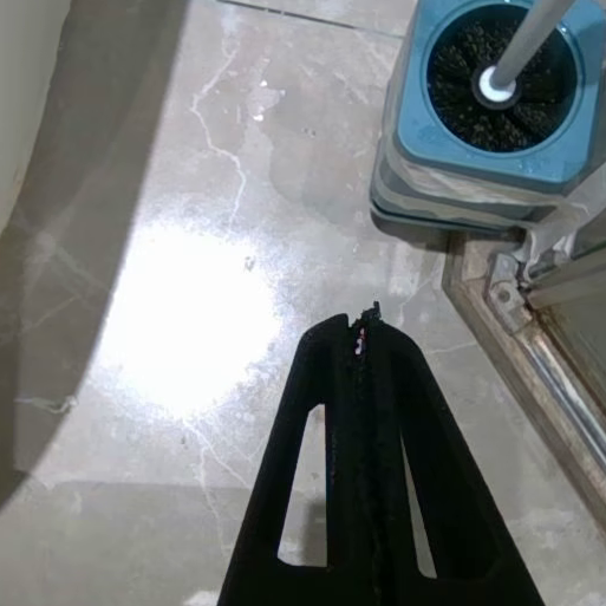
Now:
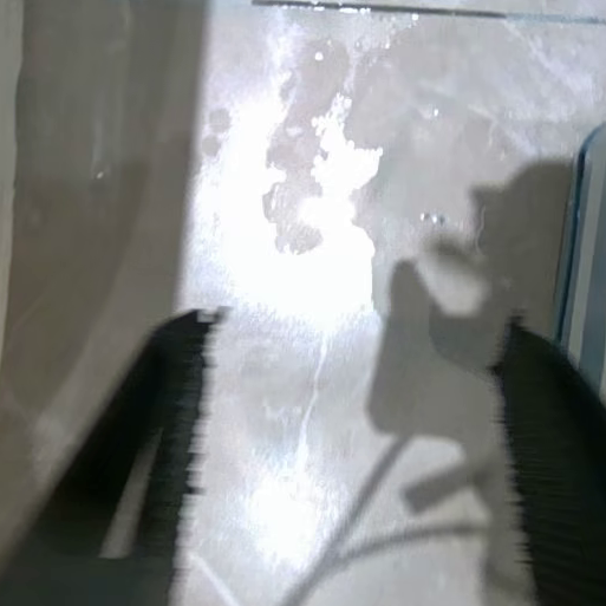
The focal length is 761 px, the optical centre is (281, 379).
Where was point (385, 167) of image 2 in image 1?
[284, 99]
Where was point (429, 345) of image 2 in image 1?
[302, 205]
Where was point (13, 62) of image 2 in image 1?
[67, 7]
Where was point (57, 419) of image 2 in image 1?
[52, 235]
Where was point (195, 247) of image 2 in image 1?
[164, 133]
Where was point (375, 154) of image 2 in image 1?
[279, 92]
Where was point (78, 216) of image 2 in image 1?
[90, 106]
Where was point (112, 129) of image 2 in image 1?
[121, 57]
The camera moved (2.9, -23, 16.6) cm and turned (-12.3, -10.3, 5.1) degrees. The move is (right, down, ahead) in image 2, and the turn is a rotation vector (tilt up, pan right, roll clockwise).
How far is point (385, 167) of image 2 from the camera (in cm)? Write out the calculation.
Same point in image 1: (284, 99)
Lens distortion: small
Without the rotation = (284, 99) rotated by (12.3, 10.3, -5.1) degrees = (395, -118)
Parallax in y = -118 - 167 = -285 px
Pixels from centre = -118 - 379 = -497 px
Depth = (focal length × move down - pixels from centre × move ahead) / parallax = (761 × (-23) - (-497) × 16.6) / (-285) = (-17503 - (-8250.2)) / (-285) = -9252.8 / (-285) = 32.5 cm
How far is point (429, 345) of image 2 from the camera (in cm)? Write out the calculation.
Same point in image 1: (302, 205)
Lens distortion: small
Without the rotation = (302, 205) rotated by (12.3, 10.3, -5.1) degrees = (424, 7)
Parallax in y = 7 - 345 = -338 px
Pixels from centre = 7 - 379 = -372 px
Depth = (focal length × move down - pixels from centre × move ahead) / parallax = (761 × (-23) - (-372) × 16.6) / (-338) = (-17503 - (-6175.2)) / (-338) = -11327.8 / (-338) = 33.5 cm
